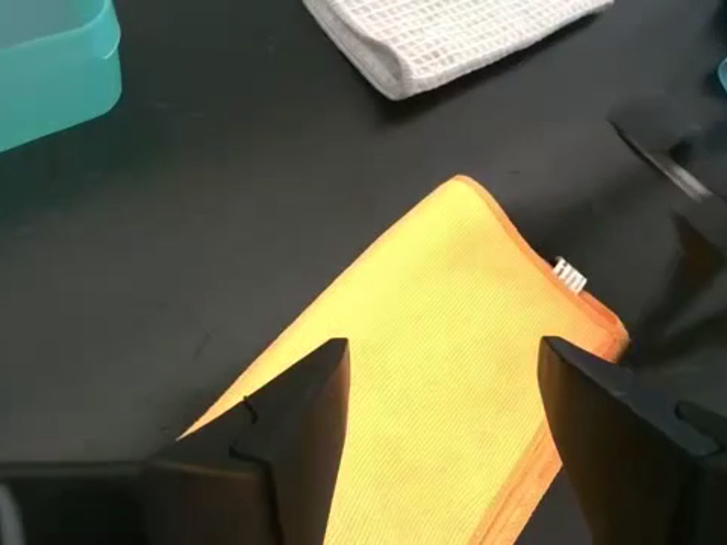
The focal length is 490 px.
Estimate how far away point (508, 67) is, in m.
0.323
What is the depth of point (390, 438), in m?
0.243
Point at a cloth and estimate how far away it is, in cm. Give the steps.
Position in the image: (444, 305)
Endpoints: (321, 294), (536, 502)
Size in the image = sqrt((536 - 321)**2 + (502 - 294)**2) = 299 px
Real size ~ 15.8 cm
Distance = focal length * real size / size in the image = 490 * 15.8 / 299 = 25.9 cm
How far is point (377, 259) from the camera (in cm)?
26.1
